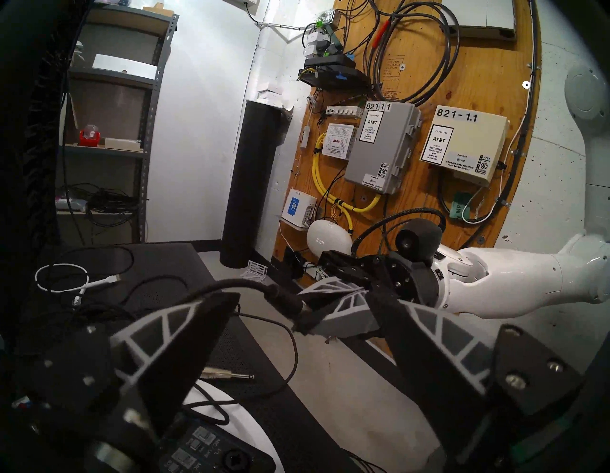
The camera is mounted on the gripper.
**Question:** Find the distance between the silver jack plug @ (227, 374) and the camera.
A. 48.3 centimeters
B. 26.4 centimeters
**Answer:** B

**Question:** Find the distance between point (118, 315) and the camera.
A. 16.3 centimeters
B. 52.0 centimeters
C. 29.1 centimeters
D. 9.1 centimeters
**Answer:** C

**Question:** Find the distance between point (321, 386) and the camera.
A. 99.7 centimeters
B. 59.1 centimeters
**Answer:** A

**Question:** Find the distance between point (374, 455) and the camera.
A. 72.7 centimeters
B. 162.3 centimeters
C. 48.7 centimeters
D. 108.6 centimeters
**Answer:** A

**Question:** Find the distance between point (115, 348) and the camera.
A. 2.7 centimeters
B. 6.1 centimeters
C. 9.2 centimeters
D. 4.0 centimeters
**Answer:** B

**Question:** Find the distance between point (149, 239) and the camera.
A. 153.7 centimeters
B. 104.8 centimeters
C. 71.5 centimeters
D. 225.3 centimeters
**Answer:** A

